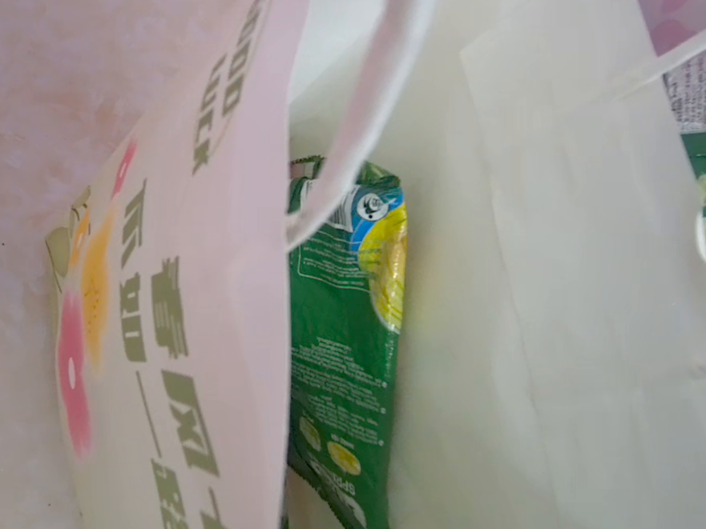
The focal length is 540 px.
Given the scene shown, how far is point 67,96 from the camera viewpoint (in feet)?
1.105

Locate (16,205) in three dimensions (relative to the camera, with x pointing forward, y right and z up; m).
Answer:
(0.301, -0.208, 0.034)

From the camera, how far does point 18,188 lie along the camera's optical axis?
0.999 ft

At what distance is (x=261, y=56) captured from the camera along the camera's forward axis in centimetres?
9.1

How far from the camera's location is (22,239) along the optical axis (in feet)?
0.976

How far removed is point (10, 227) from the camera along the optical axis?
296 mm

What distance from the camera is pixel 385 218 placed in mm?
217

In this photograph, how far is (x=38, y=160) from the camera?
1.035 ft

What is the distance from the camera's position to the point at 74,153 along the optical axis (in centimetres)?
32.9

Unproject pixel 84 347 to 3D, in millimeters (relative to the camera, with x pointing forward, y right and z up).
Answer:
(161, -87, -25)

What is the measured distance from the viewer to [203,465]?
92 millimetres

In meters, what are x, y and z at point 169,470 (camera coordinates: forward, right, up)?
(0.105, -0.038, -0.040)
